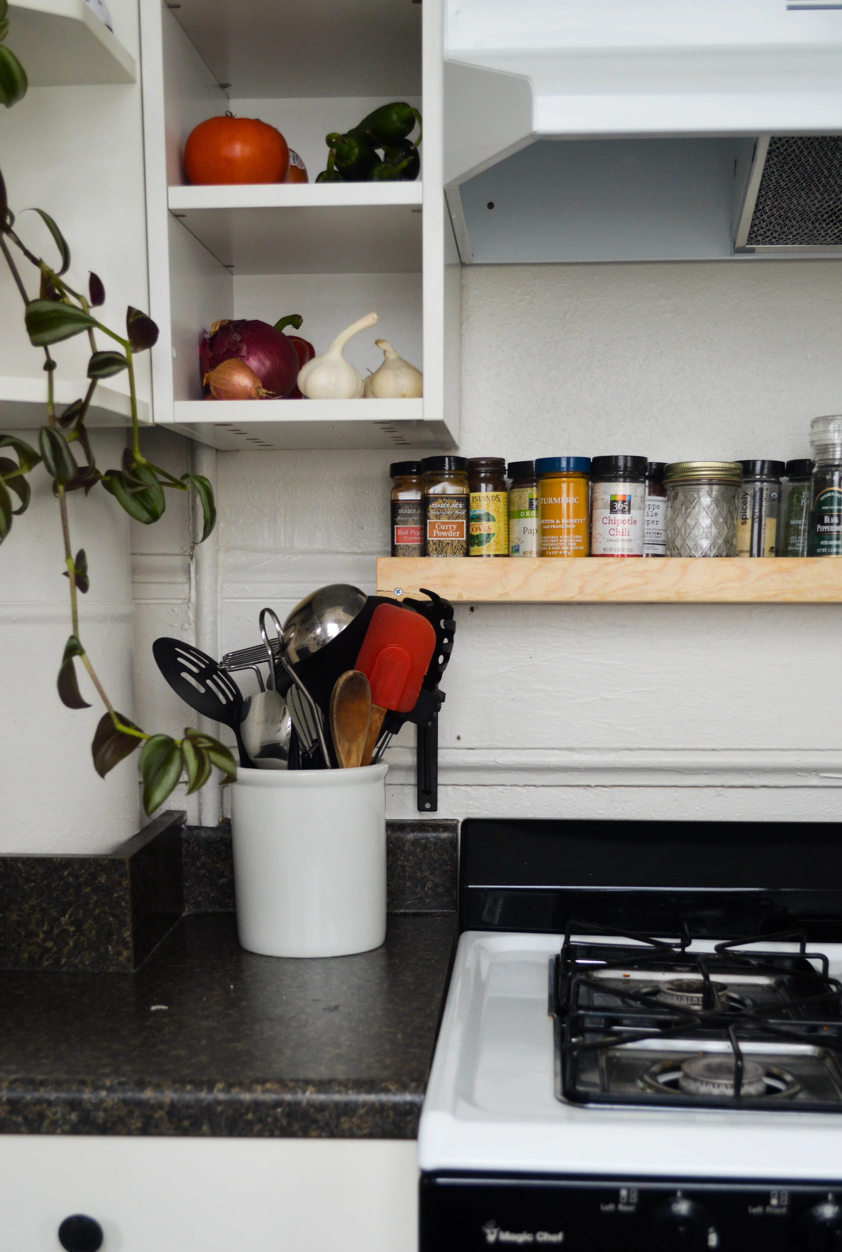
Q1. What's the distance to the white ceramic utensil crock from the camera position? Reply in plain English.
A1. From the viewpoint of this photo, the white ceramic utensil crock is 4.8 ft away.

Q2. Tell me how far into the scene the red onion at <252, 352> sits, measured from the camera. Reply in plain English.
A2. The distance from the camera to the red onion at <252, 352> comes out to 4.8 ft.

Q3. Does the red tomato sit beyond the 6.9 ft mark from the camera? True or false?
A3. false

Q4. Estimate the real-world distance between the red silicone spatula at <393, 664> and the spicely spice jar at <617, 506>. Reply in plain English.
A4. Straight-line distance, the red silicone spatula at <393, 664> to the spicely spice jar at <617, 506>: 0.9 ft.

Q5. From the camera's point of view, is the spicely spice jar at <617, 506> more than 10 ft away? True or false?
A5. false

